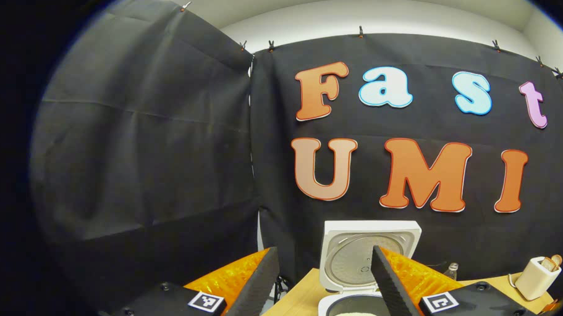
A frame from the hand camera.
From the viewpoint of this photo, the spot at [313, 223] is 0.900 m away.
Along the camera's viewing axis, the spot at [238, 237] is 0.889 m out.
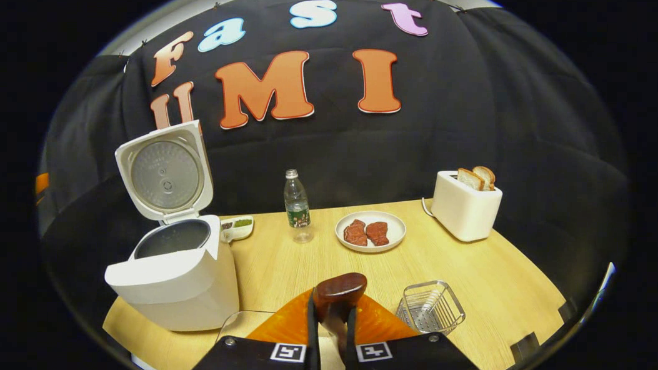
From the viewpoint of this photo, the spot at [470, 185] is 0.411 m away.
Along the camera's viewing axis, the spot at [187, 96] is 0.586 m out.
